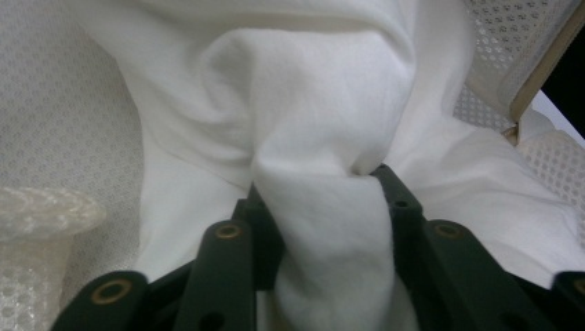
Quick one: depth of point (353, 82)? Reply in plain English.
Point (353, 82) lies at roughly 8.4cm from the camera.
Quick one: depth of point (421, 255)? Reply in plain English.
Point (421, 255) lies at roughly 7.1cm from the camera.
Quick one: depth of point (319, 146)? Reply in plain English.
Point (319, 146) lies at roughly 8.1cm from the camera.
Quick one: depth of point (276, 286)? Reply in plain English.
Point (276, 286) lies at roughly 8.2cm from the camera.
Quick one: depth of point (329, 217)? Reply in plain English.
Point (329, 217) lies at roughly 7.6cm from the camera.
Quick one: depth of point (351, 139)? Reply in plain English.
Point (351, 139) lies at roughly 8.4cm from the camera.
